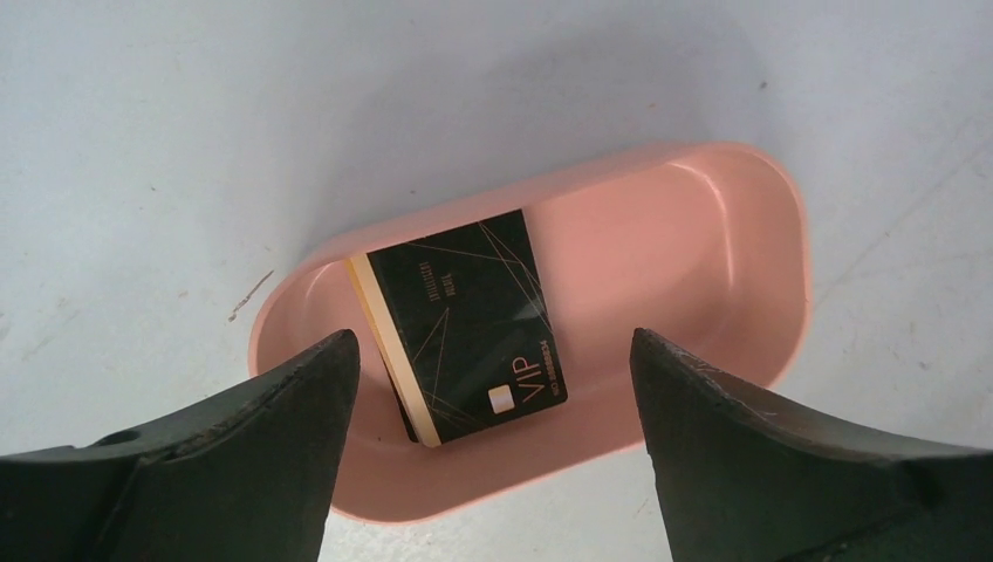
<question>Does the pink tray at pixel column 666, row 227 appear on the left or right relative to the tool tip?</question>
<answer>Aligning the TCP with the pink tray at pixel column 666, row 227 requires a shift to the right.</answer>
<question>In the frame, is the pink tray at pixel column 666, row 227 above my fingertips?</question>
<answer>Yes.</answer>
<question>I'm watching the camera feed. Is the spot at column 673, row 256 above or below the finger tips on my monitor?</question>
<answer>In the image, the spot at column 673, row 256 is above the finger tips.</answer>
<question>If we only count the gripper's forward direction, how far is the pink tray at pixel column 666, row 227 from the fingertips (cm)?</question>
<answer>Along the tool axis, the pink tray at pixel column 666, row 227 sits beyond the tool tip by 6.6 centimetres.</answer>
